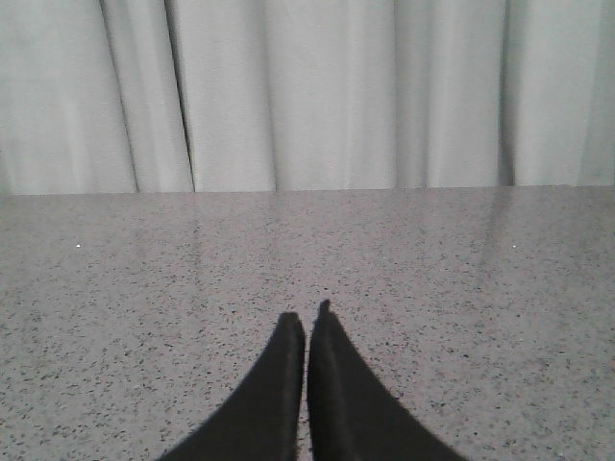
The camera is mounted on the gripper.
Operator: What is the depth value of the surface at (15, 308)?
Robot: The surface at (15, 308) sits 35.1 cm from the camera.
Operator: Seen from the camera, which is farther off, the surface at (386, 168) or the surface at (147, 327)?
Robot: When the surface at (386, 168) and the surface at (147, 327) are compared by camera distance, the farther is the surface at (386, 168).
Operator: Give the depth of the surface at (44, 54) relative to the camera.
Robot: The depth at the surface at (44, 54) is 57.2 cm.
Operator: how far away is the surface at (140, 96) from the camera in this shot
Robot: Along the camera's viewing axis, the surface at (140, 96) is 59.2 cm out.
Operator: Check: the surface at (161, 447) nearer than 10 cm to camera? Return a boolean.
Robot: false
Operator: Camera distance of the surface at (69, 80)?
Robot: The depth of the surface at (69, 80) is 57.9 cm.
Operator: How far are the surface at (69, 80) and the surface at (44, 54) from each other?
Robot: distance from the surface at (69, 80) to the surface at (44, 54) is roughly 4.0 cm
